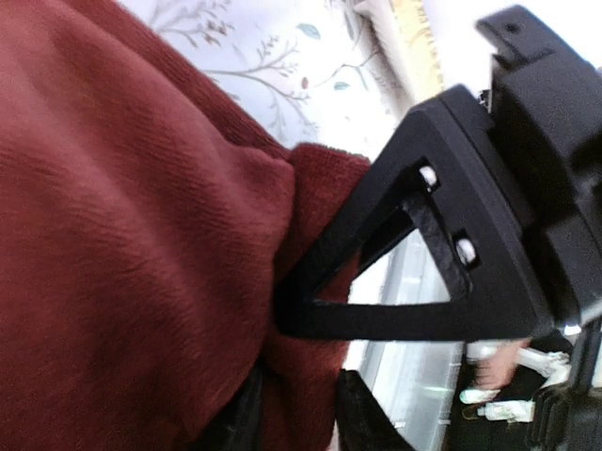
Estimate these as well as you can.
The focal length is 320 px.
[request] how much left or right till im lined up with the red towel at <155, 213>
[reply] left 2.7 centimeters
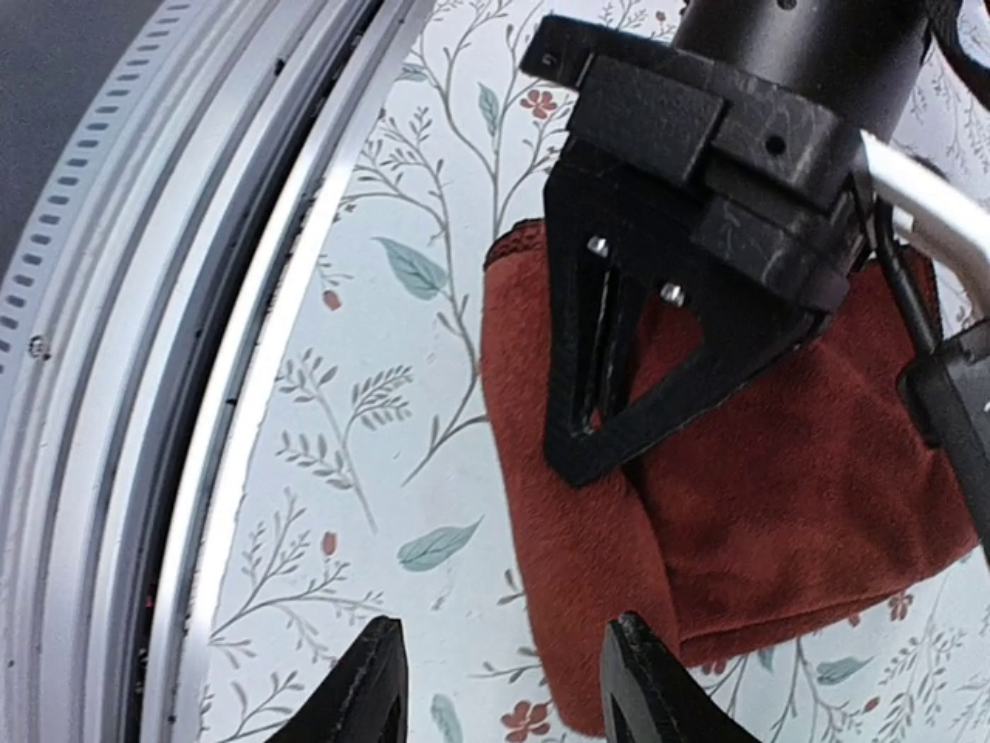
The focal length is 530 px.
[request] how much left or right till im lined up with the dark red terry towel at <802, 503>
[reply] right 10.6 centimeters
